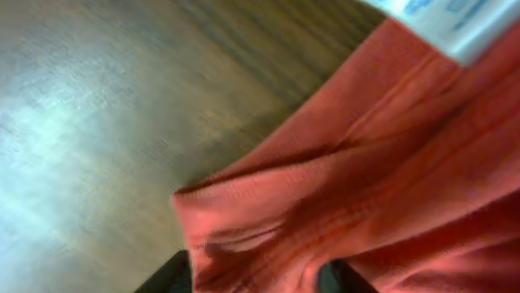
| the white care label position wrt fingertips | right: 5 cm / up: 7 cm / forward: 0 cm |
